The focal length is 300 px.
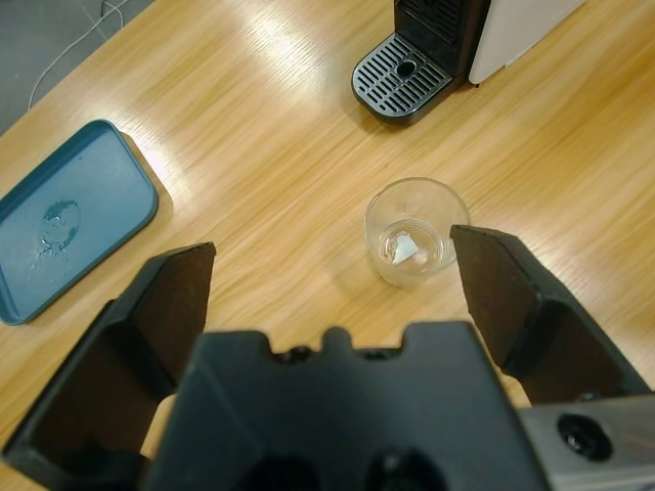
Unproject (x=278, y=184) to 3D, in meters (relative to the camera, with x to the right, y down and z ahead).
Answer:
(-0.060, -0.087, 0.327)

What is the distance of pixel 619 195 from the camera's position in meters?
0.268

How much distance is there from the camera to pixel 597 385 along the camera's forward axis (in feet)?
0.206

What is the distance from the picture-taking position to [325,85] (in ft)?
1.120

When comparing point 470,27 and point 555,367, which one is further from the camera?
point 470,27

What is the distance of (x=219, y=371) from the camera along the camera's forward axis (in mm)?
52

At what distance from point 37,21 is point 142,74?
2.277 meters

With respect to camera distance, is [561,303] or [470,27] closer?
[561,303]

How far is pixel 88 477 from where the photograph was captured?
55 millimetres

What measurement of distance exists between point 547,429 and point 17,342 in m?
0.503

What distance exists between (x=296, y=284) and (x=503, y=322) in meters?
0.232

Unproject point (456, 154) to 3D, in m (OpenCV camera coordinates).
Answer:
(0.121, -0.109, 0.301)

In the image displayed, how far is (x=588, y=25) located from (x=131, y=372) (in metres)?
0.481

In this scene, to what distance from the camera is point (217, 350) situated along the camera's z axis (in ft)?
0.181

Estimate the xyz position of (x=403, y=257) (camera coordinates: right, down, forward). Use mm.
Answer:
(66, -8, 288)

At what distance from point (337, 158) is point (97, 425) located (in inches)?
11.88

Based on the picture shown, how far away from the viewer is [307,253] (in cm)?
30.7

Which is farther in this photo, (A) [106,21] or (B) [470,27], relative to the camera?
(A) [106,21]

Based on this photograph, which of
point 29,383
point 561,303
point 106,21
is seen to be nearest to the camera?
point 561,303

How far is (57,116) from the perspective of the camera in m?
0.402

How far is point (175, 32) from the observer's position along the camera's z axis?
0.396 metres

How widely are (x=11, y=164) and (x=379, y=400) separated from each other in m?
0.593

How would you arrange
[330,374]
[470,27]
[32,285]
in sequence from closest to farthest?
[330,374], [470,27], [32,285]
